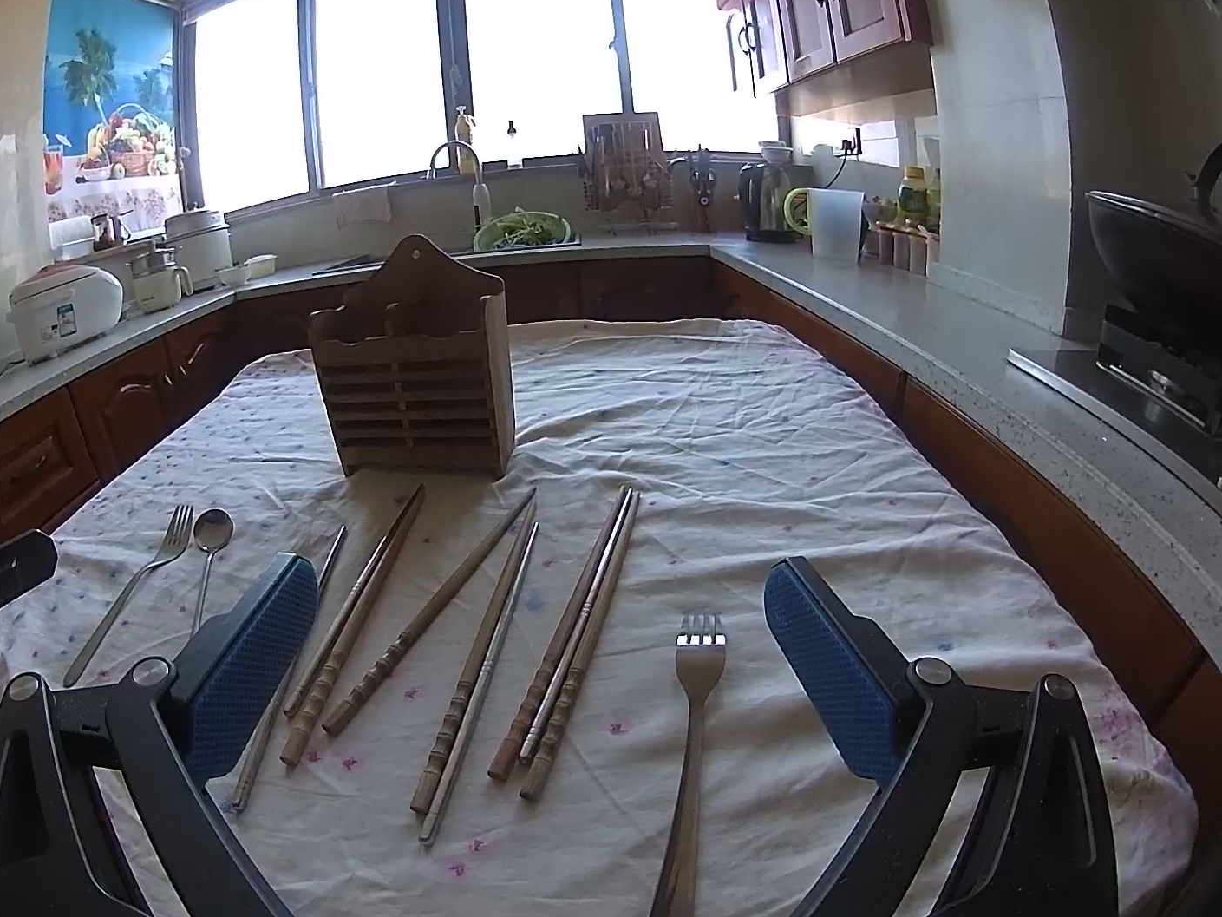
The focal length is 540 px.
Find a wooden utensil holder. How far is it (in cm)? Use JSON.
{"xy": [418, 381], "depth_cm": 39.0}
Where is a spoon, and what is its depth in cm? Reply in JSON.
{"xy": [208, 563], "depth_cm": 31.3}
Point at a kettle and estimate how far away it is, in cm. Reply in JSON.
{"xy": [767, 203], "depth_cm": 131.0}
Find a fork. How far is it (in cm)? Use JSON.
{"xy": [134, 589], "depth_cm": 28.0}
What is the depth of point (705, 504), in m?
0.342
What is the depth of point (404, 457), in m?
0.418
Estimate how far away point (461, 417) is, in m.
0.396
